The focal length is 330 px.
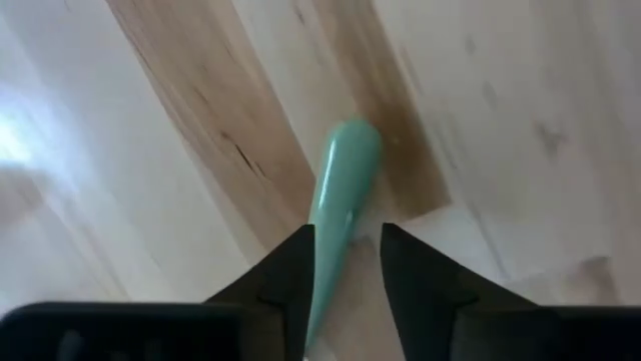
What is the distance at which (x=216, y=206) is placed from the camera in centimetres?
13.6

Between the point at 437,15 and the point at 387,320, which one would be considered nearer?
the point at 437,15

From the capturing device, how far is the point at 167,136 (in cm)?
13.2

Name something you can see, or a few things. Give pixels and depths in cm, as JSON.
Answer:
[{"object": "green handle", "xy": [340, 202], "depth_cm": 11.5}]

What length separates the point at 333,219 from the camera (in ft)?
0.382

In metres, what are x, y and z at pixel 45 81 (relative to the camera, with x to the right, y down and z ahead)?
(-0.115, -0.042, 0.133)

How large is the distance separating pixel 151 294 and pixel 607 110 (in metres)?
0.198

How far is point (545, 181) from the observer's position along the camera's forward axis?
0.115 metres

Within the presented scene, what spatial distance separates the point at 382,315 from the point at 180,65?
0.130 metres

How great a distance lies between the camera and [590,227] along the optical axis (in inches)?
4.59

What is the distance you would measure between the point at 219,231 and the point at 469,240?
0.102 metres

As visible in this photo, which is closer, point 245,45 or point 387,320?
point 245,45

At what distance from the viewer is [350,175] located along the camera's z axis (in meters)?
0.112

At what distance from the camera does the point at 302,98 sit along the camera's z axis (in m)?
0.120

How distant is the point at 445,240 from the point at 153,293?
134mm

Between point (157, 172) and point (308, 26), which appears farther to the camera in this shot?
point (157, 172)

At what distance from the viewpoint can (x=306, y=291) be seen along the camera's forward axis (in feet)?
0.265

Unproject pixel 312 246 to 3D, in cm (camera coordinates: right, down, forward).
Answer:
(-0.3, 1.7, 9.0)
